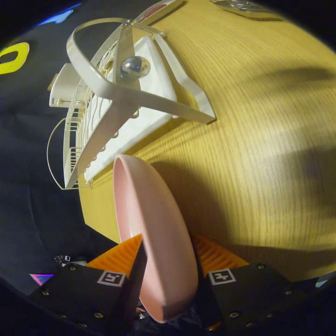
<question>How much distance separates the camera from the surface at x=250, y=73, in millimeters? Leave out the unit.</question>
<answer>89</answer>
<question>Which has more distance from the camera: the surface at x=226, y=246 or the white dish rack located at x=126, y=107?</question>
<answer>surface at x=226, y=246</answer>
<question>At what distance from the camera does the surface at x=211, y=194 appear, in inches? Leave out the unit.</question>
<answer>5.0</answer>
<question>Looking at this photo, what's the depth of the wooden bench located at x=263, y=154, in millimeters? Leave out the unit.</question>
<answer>93</answer>
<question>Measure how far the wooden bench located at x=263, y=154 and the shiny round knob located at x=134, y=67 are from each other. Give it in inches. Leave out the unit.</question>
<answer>4.1</answer>
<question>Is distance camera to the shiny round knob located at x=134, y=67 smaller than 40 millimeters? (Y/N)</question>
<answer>N</answer>
